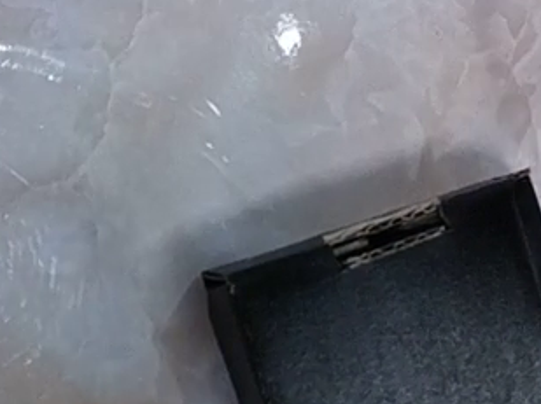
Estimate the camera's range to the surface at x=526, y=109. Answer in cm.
18.9

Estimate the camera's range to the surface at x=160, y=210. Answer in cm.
14.9

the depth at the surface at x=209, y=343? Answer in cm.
14.8

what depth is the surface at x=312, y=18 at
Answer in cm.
17.0

